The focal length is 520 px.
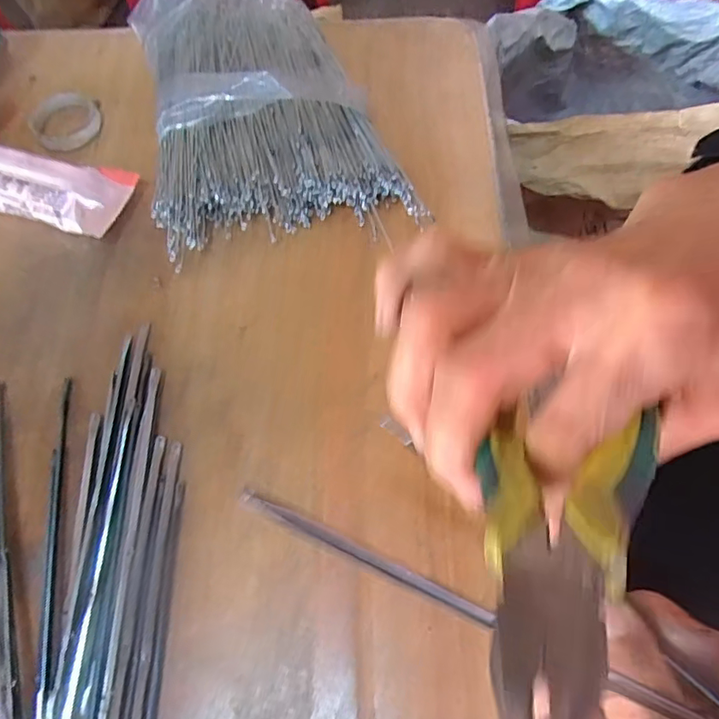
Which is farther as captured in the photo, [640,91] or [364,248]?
[640,91]

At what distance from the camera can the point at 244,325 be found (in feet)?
0.96

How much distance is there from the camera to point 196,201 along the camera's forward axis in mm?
305

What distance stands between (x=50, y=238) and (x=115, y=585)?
0.703 feet

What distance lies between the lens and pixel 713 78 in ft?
1.80

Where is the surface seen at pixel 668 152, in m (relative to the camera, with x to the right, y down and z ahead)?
(0.243, -0.163, 0.403)

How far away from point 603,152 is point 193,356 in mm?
358

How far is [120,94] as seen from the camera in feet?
1.23

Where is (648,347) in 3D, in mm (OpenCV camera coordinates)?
(76, -3, 136)

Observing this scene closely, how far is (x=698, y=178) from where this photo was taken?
0.662ft

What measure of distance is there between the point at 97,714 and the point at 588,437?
216 mm

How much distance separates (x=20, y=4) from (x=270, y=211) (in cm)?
160.6

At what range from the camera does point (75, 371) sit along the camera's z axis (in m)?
0.28

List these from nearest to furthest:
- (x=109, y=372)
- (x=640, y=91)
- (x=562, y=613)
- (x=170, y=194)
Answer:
(x=562, y=613) → (x=109, y=372) → (x=170, y=194) → (x=640, y=91)

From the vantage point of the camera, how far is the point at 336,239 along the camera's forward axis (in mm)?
315

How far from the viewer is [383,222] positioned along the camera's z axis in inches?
12.56

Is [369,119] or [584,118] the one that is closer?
[369,119]

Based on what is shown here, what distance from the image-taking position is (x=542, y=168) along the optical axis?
1.416 ft

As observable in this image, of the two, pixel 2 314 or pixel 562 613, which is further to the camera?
pixel 2 314

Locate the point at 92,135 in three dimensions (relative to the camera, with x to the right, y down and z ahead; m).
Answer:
(-0.184, -0.154, 0.355)

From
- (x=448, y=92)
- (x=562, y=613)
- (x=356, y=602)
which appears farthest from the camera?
(x=448, y=92)

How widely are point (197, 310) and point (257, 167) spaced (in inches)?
3.84

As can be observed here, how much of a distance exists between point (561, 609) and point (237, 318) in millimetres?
226
